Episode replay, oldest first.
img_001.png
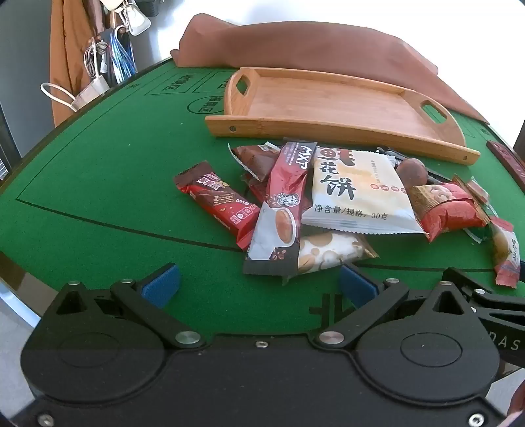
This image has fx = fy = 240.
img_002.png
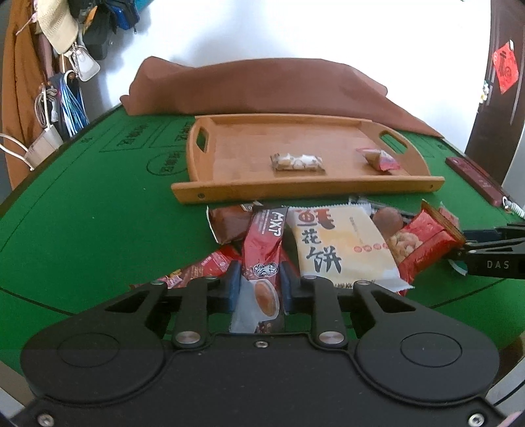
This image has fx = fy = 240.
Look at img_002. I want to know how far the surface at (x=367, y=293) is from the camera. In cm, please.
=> 8.5 cm
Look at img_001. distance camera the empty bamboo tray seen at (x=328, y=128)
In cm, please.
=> 25.8 cm
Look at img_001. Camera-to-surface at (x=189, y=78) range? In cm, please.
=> 49.5 cm
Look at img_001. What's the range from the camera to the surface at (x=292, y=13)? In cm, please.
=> 78.3 cm
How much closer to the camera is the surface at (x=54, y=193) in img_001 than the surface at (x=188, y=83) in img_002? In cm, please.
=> 29.6 cm
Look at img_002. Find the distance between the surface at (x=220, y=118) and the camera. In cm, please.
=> 46.0 cm
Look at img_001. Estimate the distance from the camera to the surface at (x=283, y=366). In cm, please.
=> 5.0 cm
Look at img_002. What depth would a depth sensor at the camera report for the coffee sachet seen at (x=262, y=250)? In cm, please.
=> 16.2 cm
